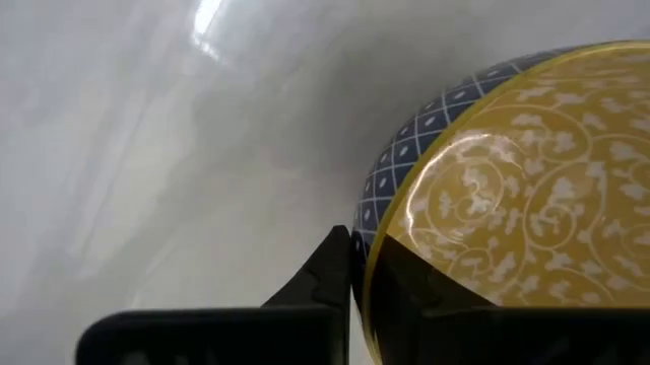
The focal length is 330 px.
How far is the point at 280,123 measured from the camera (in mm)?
142

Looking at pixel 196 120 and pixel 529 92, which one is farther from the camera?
pixel 196 120

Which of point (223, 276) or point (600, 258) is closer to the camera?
point (600, 258)

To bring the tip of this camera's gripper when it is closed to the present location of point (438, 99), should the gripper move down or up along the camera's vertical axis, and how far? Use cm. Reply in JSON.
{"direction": "up", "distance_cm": 4.4}

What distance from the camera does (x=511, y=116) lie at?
0.385ft

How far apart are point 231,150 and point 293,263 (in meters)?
0.07

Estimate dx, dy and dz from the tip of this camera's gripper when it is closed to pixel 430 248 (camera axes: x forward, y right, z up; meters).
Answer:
(0.020, 0.030, -0.006)

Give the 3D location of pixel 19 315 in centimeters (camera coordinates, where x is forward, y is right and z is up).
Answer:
(16.3, -15.4, -6.5)

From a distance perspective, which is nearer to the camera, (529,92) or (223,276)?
(529,92)

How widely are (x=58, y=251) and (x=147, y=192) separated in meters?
0.05

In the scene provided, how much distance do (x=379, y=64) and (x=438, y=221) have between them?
6.9 cm

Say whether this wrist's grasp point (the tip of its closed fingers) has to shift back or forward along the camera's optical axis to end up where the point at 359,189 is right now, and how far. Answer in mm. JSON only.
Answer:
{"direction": "forward", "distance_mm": 47}

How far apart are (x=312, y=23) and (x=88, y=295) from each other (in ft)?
0.55

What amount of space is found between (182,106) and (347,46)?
72 mm

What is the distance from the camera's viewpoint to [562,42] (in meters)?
0.14

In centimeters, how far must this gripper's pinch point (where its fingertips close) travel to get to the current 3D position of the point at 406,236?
2.6

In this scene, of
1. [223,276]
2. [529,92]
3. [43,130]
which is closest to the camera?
[529,92]

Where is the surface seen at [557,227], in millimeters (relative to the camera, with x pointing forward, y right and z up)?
(132, 93, -17)

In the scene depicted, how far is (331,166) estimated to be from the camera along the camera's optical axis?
15.1 cm

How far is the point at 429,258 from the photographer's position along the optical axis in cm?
13.0

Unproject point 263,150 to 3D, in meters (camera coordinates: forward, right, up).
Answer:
(0.145, -0.028, 0.015)

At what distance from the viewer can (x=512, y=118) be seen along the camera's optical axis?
0.387 feet

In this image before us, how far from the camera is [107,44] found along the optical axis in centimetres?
12.3

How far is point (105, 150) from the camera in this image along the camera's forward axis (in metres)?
0.14

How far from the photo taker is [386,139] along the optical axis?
14.9cm

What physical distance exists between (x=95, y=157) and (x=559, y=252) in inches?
7.76

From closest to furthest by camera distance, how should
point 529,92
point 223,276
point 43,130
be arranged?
point 529,92 < point 43,130 < point 223,276
